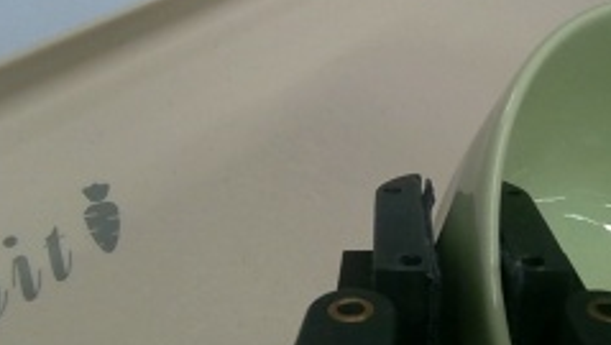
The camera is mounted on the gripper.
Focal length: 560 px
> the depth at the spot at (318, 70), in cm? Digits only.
19
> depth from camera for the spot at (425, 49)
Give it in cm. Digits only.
20
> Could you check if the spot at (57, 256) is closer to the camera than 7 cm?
no
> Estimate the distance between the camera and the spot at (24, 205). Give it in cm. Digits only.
15
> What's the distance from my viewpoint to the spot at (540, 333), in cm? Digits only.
7
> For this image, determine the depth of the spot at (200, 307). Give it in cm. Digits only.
15
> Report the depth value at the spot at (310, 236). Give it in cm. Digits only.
16
